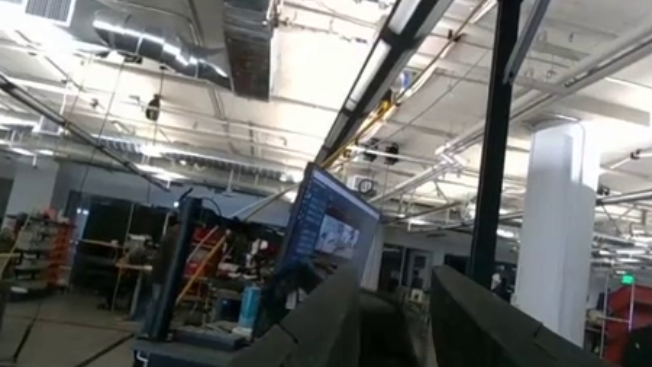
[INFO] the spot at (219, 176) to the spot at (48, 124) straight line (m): 2.1
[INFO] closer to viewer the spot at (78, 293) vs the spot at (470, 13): spot at (470, 13)
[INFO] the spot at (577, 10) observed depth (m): 3.0
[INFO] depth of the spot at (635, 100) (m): 3.7
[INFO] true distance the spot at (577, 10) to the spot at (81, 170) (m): 5.5
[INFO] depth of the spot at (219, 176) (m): 6.1
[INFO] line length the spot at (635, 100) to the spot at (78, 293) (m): 6.2
